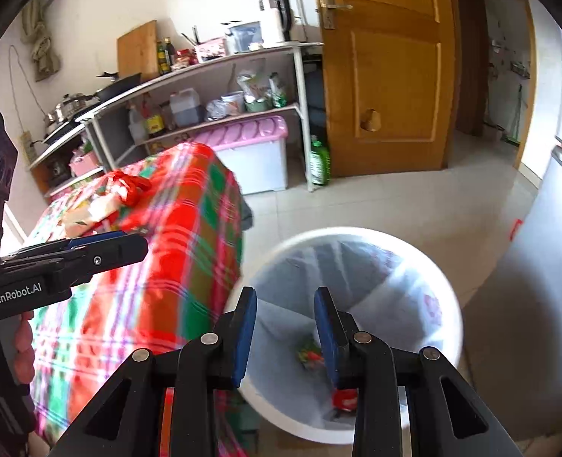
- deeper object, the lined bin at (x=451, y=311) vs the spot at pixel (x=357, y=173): The spot at pixel (x=357, y=173)
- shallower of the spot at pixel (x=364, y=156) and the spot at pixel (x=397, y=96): The spot at pixel (x=397, y=96)
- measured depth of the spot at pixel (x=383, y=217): 39.0 inches
